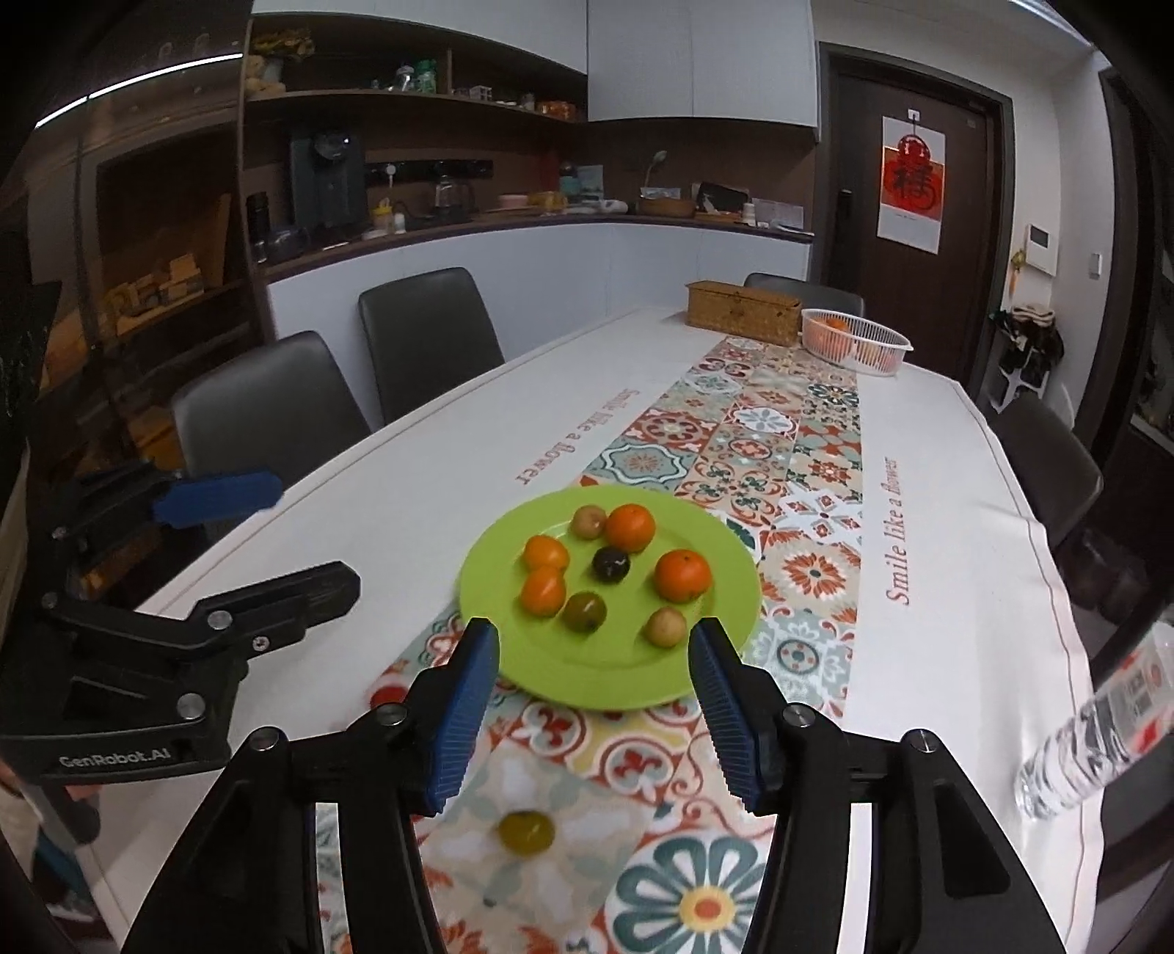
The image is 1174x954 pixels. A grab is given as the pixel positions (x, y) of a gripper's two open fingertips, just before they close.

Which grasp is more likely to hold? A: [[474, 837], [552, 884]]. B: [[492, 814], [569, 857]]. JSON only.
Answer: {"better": "B", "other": "slips"}

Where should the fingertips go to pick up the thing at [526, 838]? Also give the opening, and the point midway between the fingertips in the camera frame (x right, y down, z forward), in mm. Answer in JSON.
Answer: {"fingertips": [[491, 857], [569, 813]], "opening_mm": 50, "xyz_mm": [-33, 171, 187]}

